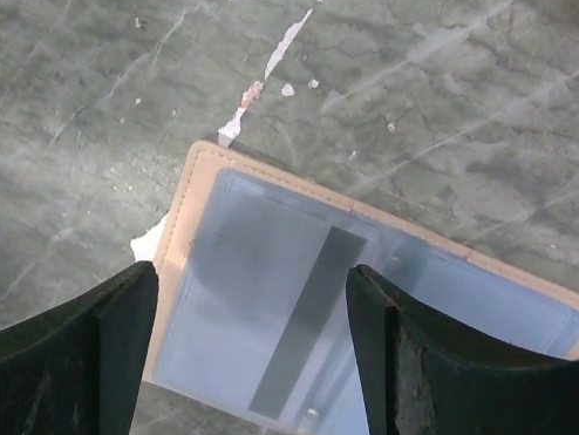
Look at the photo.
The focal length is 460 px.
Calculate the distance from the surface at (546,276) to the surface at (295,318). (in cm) Around 9.0 cm, point to point.
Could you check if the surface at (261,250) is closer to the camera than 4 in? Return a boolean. false
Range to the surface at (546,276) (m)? It's roughly 0.163 m from the lens.
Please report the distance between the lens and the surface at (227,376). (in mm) Estimated at 190 mm.
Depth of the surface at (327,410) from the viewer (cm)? Looks like 19.1 cm.
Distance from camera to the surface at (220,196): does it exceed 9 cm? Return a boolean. true
